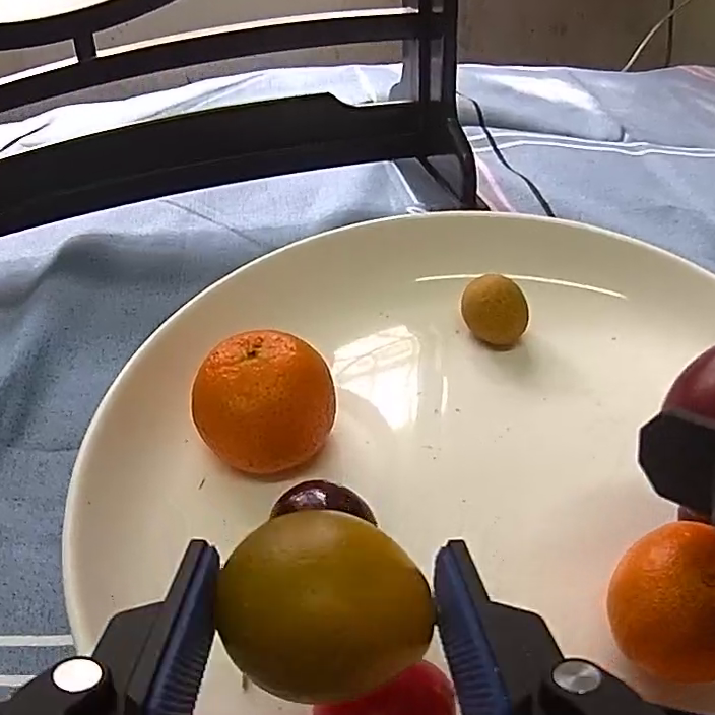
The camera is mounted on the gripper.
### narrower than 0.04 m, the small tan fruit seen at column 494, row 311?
yes

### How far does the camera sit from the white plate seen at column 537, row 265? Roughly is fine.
0.25 m

